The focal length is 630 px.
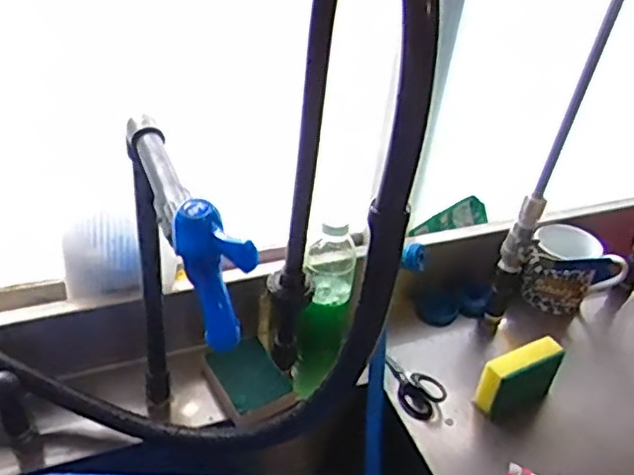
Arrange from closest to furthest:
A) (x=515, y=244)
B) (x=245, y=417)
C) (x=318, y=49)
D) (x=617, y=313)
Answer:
1. (x=318, y=49)
2. (x=245, y=417)
3. (x=515, y=244)
4. (x=617, y=313)

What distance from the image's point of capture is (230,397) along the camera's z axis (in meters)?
0.718

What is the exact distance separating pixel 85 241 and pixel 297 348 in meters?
0.277

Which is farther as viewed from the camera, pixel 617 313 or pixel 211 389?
pixel 617 313

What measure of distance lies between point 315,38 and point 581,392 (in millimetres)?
586

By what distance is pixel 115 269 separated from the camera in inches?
27.29

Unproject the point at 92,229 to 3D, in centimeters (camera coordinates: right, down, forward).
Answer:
(-24.2, -0.9, 67.6)

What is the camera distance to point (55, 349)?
69.5cm

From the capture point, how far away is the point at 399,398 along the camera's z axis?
0.754m

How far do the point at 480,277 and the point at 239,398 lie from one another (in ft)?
1.263

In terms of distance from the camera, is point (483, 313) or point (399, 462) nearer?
point (399, 462)

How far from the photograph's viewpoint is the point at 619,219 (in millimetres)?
935

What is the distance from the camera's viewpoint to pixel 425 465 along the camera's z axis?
69.5 centimetres

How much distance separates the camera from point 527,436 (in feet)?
2.390

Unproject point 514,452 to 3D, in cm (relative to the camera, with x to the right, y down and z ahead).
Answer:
(21.7, 23.7, 69.7)

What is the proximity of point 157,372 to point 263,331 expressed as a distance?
6.86 inches

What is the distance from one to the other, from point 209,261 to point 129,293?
0.379 metres

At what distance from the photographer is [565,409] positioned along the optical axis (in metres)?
0.774

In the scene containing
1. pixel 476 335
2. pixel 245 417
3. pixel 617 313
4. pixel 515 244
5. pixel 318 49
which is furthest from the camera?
pixel 617 313

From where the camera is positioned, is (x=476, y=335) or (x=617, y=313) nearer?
(x=476, y=335)

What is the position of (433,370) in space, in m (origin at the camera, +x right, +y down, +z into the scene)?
(0.150, 0.171, 0.812)

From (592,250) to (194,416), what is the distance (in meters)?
0.577

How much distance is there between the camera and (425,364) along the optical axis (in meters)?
0.814
